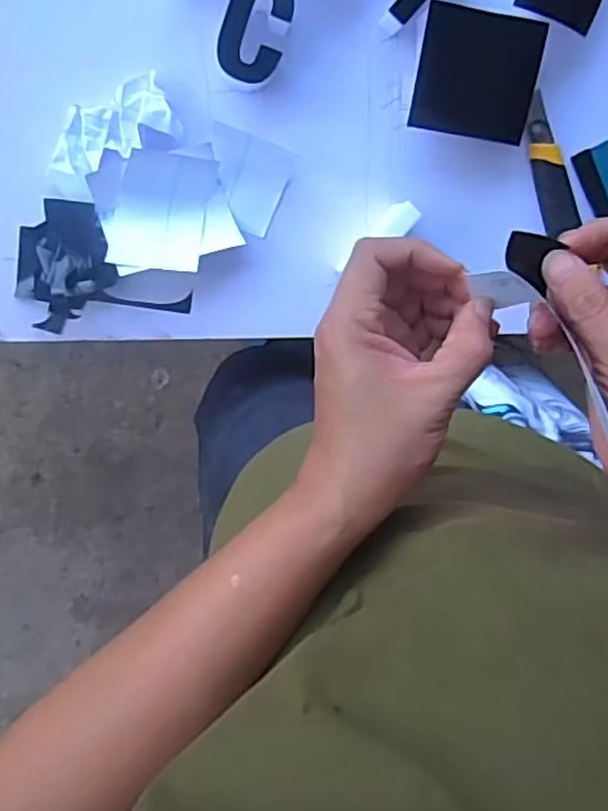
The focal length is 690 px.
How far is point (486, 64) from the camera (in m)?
0.576
